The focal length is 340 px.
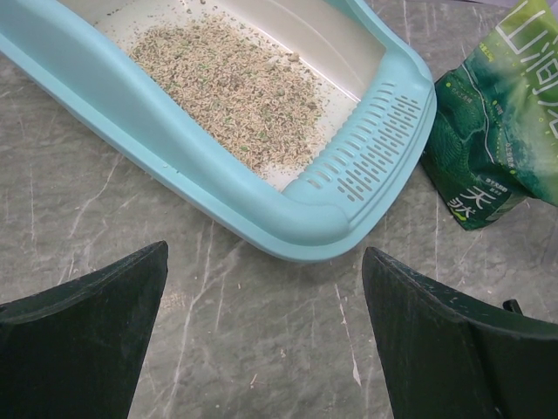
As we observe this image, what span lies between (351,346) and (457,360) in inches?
12.89

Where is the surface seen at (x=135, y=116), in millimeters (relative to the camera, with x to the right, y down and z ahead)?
(-119, -79, 283)

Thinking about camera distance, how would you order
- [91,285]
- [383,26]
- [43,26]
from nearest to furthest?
[91,285] → [43,26] → [383,26]

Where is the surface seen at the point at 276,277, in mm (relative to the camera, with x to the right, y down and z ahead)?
(-1, 73, 383)

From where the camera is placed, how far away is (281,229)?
0.964 ft

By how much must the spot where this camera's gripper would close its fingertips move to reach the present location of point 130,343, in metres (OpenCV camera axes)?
(-0.043, 0.026, -0.037)

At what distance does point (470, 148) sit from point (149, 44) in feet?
1.415

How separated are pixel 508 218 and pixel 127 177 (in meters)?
0.519

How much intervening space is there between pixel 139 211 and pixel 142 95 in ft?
0.500

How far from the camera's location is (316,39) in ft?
1.585

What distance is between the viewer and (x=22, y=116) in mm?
388

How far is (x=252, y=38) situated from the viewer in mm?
505

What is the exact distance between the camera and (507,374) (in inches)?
2.19

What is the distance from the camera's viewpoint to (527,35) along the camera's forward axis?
34.1 centimetres

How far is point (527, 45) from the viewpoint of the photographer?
0.345 m

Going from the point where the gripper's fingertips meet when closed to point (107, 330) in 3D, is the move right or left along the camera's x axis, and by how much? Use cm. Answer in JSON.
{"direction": "left", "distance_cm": 4.3}

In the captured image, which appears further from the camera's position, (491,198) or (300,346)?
(491,198)

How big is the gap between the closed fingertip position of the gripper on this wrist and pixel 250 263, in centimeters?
23.9

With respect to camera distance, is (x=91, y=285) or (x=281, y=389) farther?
(x=281, y=389)

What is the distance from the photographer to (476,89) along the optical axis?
386mm

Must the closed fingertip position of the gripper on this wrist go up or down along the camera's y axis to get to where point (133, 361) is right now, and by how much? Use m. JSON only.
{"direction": "down", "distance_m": 0.034}

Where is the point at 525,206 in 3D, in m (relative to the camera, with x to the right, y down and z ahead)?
(0.371, -0.008, 0.506)

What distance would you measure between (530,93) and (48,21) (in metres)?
0.454

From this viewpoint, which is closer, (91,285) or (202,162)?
(91,285)

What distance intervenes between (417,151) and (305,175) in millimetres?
137

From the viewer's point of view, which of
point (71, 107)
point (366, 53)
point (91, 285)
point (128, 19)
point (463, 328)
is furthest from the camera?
point (128, 19)

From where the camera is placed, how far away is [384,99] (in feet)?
1.258
